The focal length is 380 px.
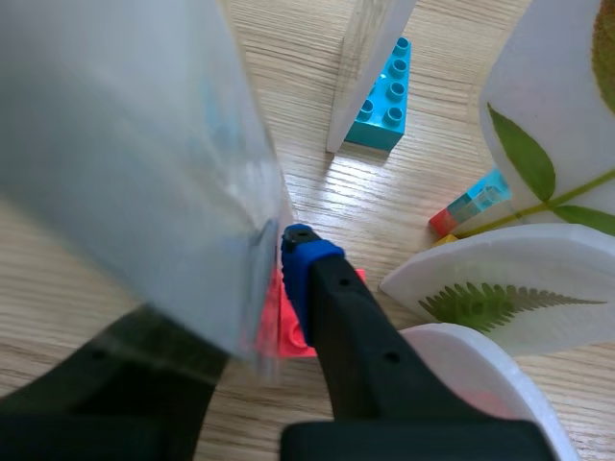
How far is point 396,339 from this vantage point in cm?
7.1

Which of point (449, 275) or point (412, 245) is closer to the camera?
point (449, 275)

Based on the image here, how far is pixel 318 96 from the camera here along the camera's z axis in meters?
0.224

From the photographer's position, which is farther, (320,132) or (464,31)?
(464,31)

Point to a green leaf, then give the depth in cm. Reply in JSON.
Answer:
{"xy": [528, 159], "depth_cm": 11.9}

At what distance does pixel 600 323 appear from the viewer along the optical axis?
109 millimetres

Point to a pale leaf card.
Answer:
(144, 174)

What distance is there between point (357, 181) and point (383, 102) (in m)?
0.044

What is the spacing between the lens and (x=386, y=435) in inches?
1.81

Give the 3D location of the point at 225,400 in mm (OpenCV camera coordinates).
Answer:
(-39, 76, 166)

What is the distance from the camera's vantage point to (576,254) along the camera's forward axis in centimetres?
9.9

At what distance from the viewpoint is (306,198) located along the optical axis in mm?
203

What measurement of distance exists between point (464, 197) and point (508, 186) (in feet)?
0.169

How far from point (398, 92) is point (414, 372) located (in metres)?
0.175

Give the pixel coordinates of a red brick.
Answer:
(291,341)

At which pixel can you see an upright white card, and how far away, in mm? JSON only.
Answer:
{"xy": [370, 57], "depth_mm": 136}

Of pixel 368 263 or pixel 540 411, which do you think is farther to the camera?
pixel 368 263

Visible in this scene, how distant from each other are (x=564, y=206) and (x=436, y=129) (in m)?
0.133

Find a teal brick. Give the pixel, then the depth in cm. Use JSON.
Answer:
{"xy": [384, 96], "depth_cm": 20.1}

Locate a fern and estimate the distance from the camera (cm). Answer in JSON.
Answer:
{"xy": [499, 302], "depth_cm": 13.1}

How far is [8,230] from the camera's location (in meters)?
0.171

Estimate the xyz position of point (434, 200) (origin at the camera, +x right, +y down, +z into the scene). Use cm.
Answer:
(7.0, -1.6, 21.5)

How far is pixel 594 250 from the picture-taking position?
94mm
